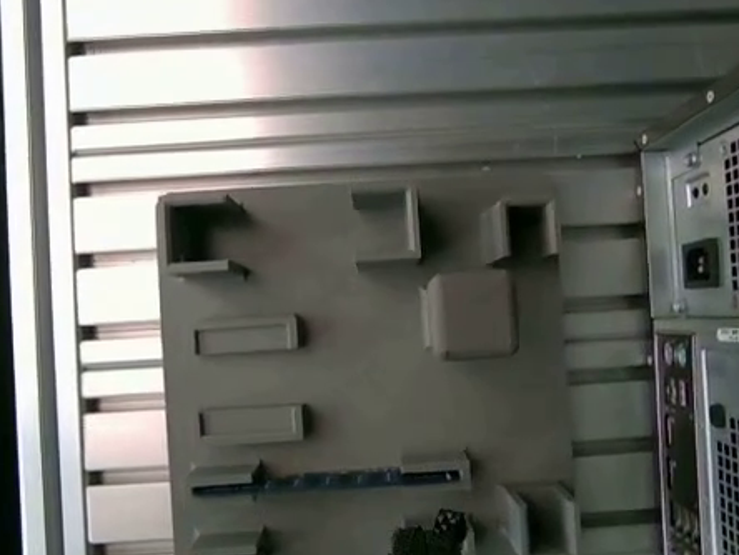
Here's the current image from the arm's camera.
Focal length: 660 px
> How far does the surface at (658, 265) sit from the surface at (70, 142)? Use cm.
33.1 cm
> How far does the surface at (258, 255) sit from the surface at (636, 375)? Use cm.
21.9 cm
> How far does the surface at (190, 489) sit from the surface at (114, 365)? Use cm.
8.5 cm
> Tell me the distance from the camera to the surface at (190, 489). Use cm.
32.8 cm
> Work out how far the surface at (258, 255) is from the camera's viewpoint. Use cm.
36.0 cm
> distance from camera to the surface at (658, 265)? Use cm.
35.3 cm
> At what distance from the camera does the surface at (114, 365) appear? Use cm.
36.5 cm
